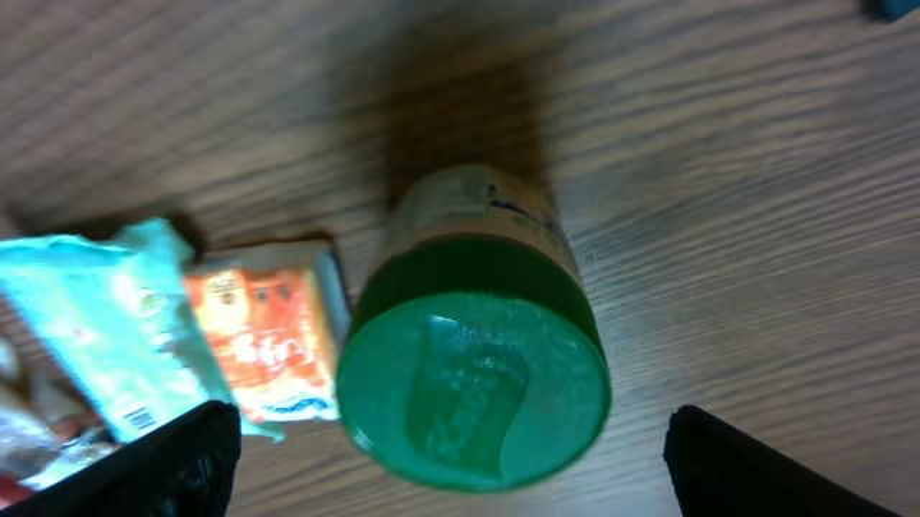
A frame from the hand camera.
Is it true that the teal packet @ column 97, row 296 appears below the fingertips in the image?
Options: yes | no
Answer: no
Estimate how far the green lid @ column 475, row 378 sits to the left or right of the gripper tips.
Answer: right: 0.5 cm
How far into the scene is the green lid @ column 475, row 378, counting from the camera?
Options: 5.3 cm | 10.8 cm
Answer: 10.8 cm
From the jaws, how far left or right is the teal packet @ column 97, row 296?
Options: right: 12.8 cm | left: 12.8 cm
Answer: left: 12.8 cm
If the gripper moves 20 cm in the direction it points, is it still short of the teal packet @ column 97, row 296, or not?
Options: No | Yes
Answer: No
